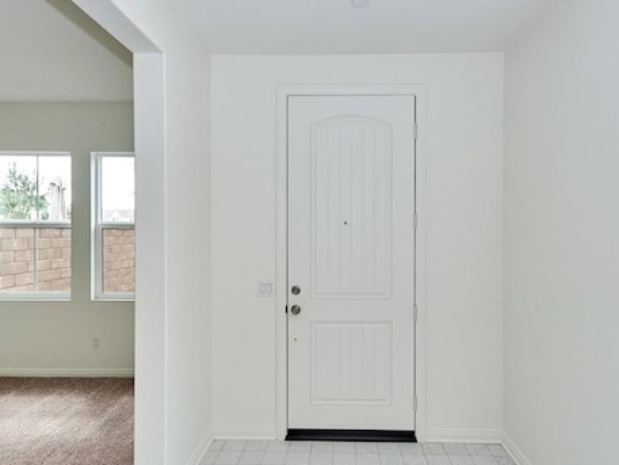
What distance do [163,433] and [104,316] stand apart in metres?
2.34

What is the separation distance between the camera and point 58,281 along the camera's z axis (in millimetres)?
4148

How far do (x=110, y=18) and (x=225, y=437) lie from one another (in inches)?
97.5

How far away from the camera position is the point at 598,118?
1.79m

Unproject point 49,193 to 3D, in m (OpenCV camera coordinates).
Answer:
(-2.52, -0.38, 4.21)

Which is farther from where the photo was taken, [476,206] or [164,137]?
[476,206]

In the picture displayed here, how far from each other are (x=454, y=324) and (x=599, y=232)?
1.24 meters

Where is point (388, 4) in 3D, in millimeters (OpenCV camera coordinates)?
(403, -1163, 2261)

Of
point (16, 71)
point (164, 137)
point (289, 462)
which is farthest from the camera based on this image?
point (16, 71)

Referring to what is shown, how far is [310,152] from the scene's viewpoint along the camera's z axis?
2.90 m

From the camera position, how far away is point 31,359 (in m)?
4.05

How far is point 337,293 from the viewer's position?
2.87 m

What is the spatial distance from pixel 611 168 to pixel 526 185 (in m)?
0.79

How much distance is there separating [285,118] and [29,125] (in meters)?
2.77

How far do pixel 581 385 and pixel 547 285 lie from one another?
1.70ft

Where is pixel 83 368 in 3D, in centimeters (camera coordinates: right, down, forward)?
(-214, 129, 404)

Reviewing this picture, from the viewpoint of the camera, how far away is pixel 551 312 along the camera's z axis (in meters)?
2.15

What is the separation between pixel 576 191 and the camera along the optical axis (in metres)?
1.94

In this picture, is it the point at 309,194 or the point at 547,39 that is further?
the point at 309,194

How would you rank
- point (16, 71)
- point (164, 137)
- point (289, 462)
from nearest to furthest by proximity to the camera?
point (164, 137), point (289, 462), point (16, 71)

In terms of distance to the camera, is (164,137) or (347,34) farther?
(347,34)

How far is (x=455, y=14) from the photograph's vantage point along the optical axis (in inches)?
92.8

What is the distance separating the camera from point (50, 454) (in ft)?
8.49
